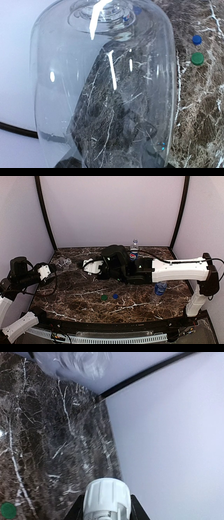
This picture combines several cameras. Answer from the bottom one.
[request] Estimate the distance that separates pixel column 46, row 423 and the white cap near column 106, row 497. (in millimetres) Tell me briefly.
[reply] Straight-line distance, pixel column 46, row 423 to the white cap near column 106, row 497: 383 mm.
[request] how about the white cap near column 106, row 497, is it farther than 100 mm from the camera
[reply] No.
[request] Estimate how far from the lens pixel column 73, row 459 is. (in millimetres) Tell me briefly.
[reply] Pixel column 73, row 459 is at a depth of 437 mm.
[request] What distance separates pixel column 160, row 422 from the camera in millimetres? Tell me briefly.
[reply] Pixel column 160, row 422 appears at a camera distance of 620 mm.
